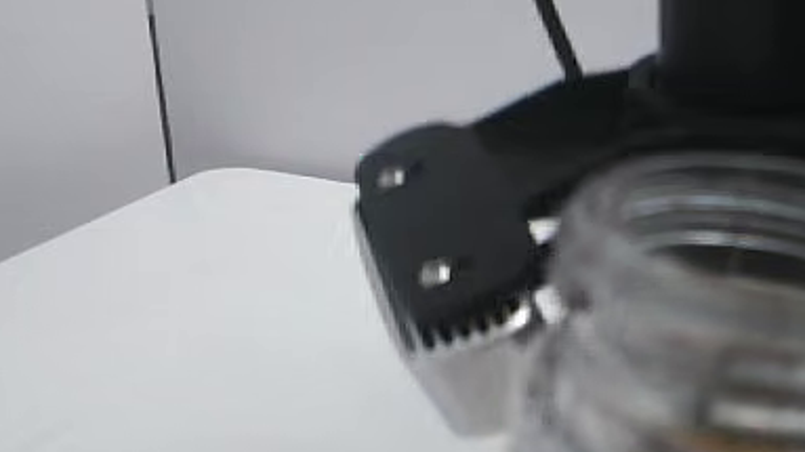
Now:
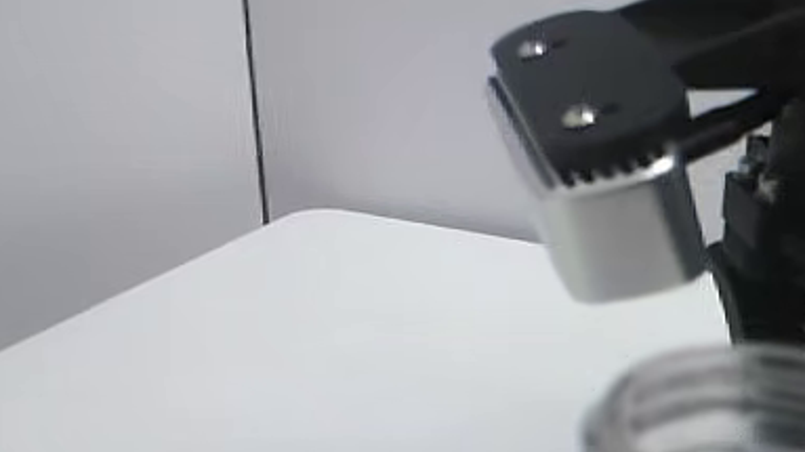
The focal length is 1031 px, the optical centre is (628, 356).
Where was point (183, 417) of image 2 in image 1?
[77, 381]
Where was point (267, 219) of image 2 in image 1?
[174, 177]
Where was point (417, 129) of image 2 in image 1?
[328, 81]
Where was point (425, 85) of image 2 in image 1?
[334, 34]
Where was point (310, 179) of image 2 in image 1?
[217, 137]
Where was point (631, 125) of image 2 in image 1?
moved
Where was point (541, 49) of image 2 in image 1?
moved
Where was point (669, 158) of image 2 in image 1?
moved
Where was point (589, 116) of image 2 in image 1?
moved
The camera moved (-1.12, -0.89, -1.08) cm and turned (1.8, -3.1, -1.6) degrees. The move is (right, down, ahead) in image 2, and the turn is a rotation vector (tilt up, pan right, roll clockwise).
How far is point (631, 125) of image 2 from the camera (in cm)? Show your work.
In image 1: it moved, so can't triangulate
Depth ≈ 15.2 cm
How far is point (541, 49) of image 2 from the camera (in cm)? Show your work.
In image 1: it moved, so can't triangulate
Depth ≈ 17.8 cm
